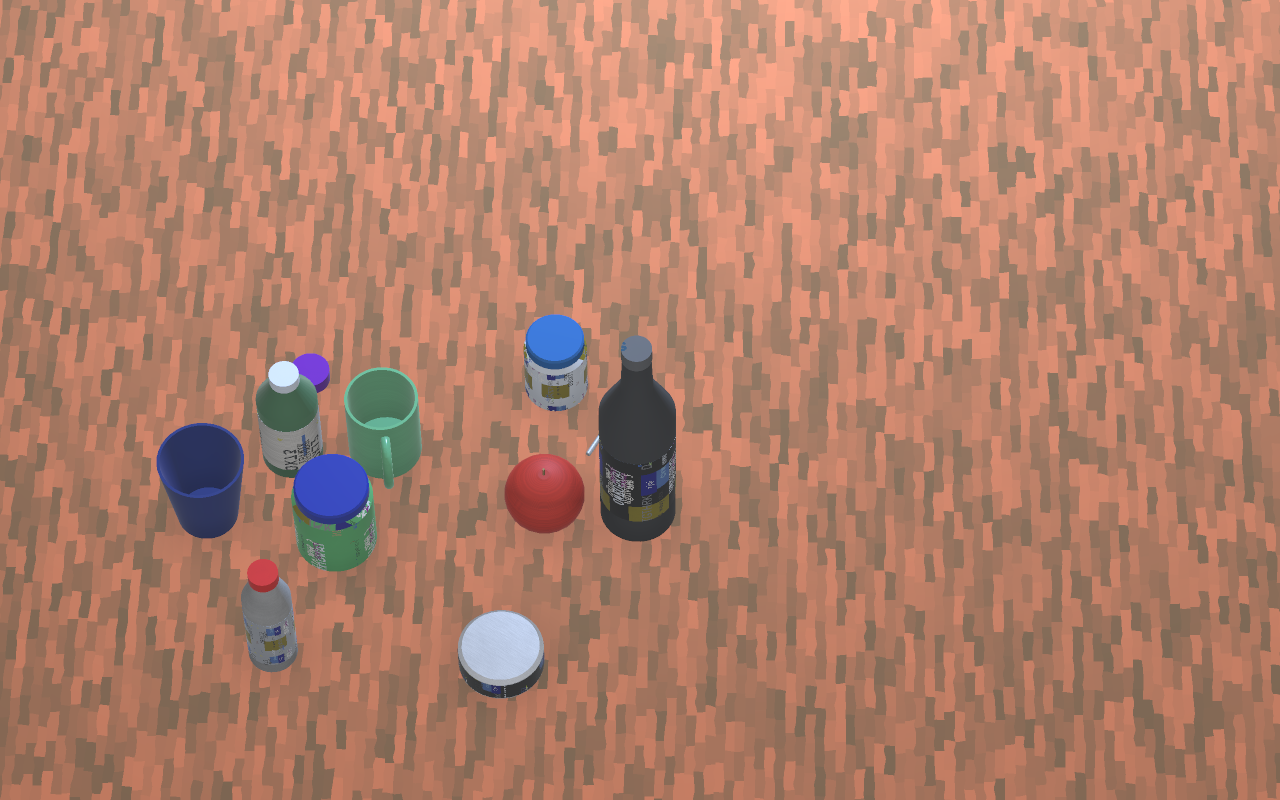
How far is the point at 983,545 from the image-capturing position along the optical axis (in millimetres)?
5055

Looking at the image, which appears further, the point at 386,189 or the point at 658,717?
the point at 386,189

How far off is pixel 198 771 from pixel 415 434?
1.356 feet

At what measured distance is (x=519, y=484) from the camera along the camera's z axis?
5.02 meters

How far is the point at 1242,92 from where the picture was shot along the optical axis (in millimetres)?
5349

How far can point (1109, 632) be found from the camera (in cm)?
500.1

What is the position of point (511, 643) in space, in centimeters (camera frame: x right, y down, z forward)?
(-12.7, 24.0, 495.7)

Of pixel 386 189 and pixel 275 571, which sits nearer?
pixel 275 571

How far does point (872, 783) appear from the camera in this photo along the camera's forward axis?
491.3 centimetres

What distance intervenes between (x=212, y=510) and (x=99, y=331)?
0.30 meters

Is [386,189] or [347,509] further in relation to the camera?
[386,189]

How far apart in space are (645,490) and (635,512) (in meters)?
0.04

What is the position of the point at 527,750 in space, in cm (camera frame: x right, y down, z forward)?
(-11.0, 34.3, 493.4)

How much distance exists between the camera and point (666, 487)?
4994 mm

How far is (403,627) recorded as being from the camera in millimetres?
5007

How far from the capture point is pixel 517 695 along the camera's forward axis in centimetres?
496.1

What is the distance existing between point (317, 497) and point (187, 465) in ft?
0.55
